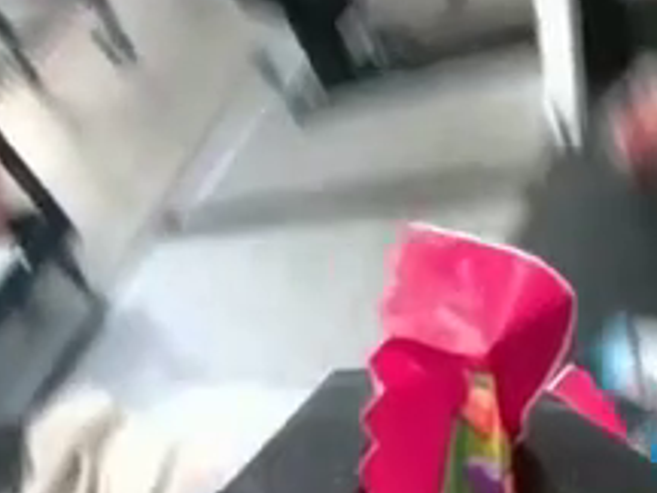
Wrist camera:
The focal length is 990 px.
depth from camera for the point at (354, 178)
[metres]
~2.510 m

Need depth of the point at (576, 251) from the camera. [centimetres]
~60.3 cm

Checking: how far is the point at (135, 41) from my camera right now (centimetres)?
~413.8 cm

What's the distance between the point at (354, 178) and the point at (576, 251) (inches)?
~75.5 in

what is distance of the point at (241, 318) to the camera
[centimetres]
~228.0 cm

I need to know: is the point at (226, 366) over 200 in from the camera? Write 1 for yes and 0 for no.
0

